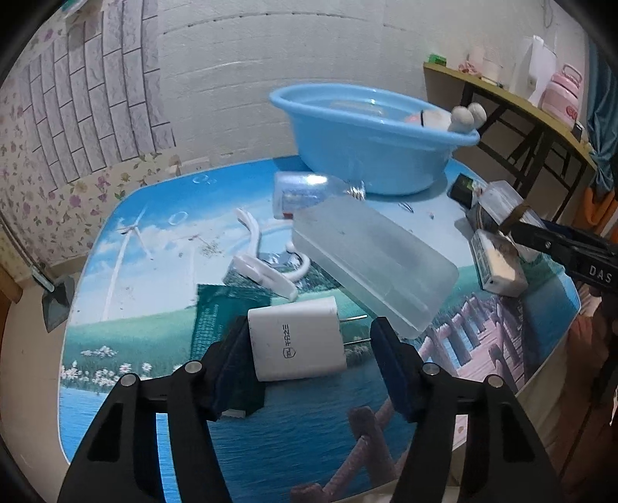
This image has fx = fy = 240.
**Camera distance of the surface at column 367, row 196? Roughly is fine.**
Depth: 10in.

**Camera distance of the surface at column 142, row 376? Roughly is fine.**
Depth: 4in.

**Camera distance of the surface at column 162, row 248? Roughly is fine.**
Depth: 7in.

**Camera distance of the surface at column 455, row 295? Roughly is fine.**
Depth: 6in.

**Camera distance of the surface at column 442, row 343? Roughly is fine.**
Depth: 5in.

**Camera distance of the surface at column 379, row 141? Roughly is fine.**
Depth: 7in.

